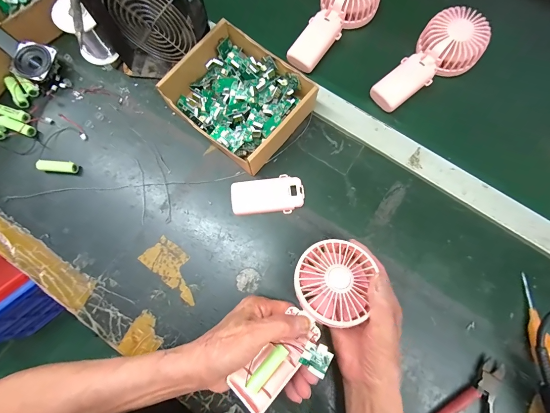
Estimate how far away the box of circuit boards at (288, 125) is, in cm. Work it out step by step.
Edges: (190, 51), (290, 135)
Physical size ≈ 18.0 cm
Size in pixels = √((290 − 190)² + (135 − 51)²) = 131 px
Focal length ≈ 280 px
Distance = focal length × physical size ÷ size in pixels = 280 × 18.0 ÷ 131 = 38.5 cm
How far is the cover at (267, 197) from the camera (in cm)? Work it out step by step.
Edges: (231, 198), (304, 193)
Physical size ≈ 9.9 cm
Size in pixels = √((304 − 231)² + (198 − 193)²) = 73 px
Distance = focal length × physical size ÷ size in pixels = 280 × 9.9 ÷ 73 = 38.0 cm
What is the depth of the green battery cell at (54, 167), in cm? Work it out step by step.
Edges: (35, 164), (79, 168)
Physical size ≈ 6.1 cm
Size in pixels = √((79 − 35)² + (168 − 164)²) = 44 px
Distance = focal length × physical size ÷ size in pixels = 280 × 6.1 ÷ 44 = 38.8 cm
